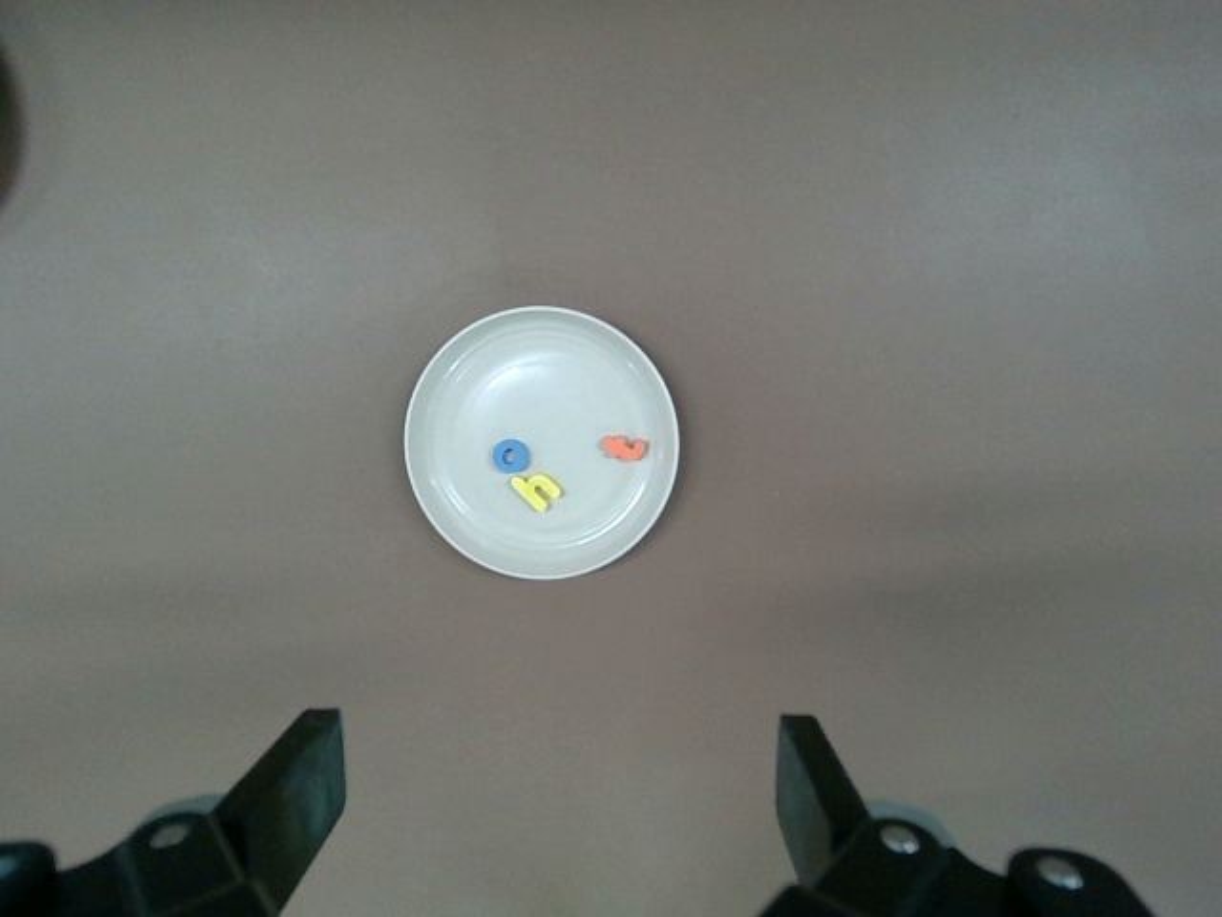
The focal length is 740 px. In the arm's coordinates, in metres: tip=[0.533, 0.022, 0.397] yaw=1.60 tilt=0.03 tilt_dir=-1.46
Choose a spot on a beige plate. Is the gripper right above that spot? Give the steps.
Beige plate: at (545, 363)
Where the gripper would land: (613, 479)
Offset right in the image ≈ -0.049 m
Offset up in the image ≈ 0.086 m
Image right, in the arm's axes = (cos(yaw), sin(yaw)) = (cos(1.60), sin(1.60)) = (-0.029, 1.000)
Image up, in the arm's axes = (-sin(yaw), cos(yaw)) = (-1.000, -0.029)
Move = offset right · image right + offset up · image up = -0.049 · (-0.029, 1.000) + 0.086 · (-1.000, -0.029) = (-0.085, -0.051) m
Goal = tip + move = (0.533, 0.022) + (-0.085, -0.051) = (0.448, -0.029) m
Distance to move = √((-0.085)² + (-0.051)²) = 0.099 m
Lined up (within 0.02 m)? 0.099 ≥ 0.02, so no
